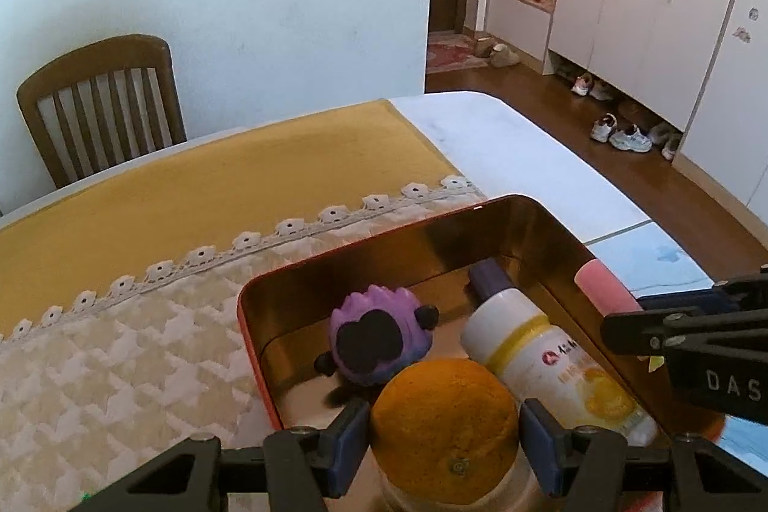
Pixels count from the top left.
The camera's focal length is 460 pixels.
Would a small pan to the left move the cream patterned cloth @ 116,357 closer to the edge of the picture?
No
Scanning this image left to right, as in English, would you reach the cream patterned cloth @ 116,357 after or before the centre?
Before
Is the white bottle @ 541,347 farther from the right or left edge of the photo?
Left
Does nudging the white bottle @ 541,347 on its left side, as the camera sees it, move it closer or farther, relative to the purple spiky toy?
Farther
